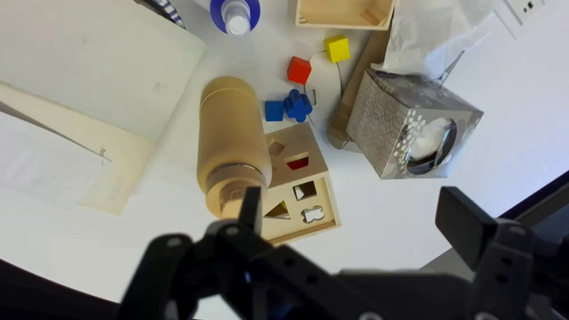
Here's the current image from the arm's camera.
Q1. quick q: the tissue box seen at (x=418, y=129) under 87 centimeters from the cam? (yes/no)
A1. Yes.

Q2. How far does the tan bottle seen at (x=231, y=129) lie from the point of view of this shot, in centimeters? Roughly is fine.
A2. 40 centimeters.

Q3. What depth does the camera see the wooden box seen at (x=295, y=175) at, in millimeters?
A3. 492 millimeters.

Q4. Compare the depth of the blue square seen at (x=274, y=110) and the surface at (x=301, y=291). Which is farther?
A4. The blue square seen at (x=274, y=110).

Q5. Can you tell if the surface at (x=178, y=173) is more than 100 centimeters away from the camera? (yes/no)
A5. No.

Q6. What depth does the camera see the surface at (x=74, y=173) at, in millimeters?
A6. 533 millimeters.

